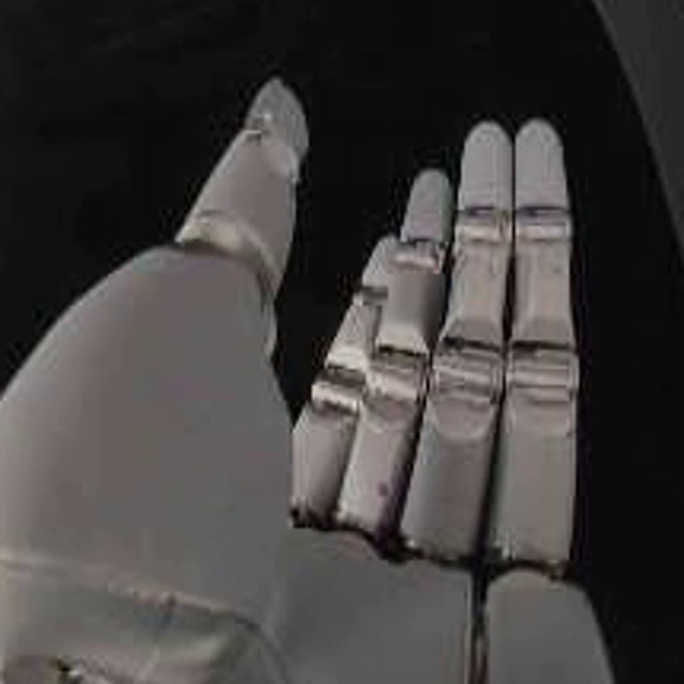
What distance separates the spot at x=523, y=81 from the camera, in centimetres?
58.4 centimetres
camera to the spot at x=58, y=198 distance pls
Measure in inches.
25.6 inches
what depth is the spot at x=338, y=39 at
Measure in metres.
0.650 metres
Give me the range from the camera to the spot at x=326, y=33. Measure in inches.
25.7 inches
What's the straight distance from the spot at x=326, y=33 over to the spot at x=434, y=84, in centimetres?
20.0 centimetres
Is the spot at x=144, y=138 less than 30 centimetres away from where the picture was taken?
nope
